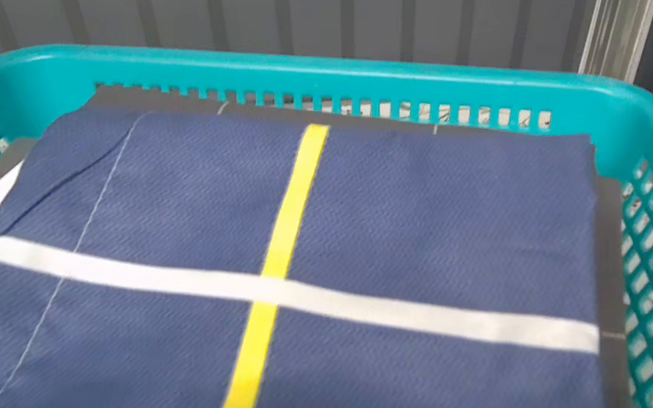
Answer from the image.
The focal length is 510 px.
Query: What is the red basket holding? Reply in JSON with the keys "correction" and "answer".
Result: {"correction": "The basket is teal, not red.", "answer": "fabric with a striped pattern"}
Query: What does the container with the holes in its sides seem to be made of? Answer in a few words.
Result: Molded plastic
Query: What's the z-distance of point (x=265, y=248) from the camera?
Result: Approximately 7.3 inches
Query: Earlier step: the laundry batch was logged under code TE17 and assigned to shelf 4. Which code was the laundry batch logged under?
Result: The laundry batch was logged under code TE17.
Query: What distance separates the spot at (x=357, y=241) from the camera?
Result: Approximately 7.2 inches
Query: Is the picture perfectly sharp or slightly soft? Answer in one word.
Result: Soft
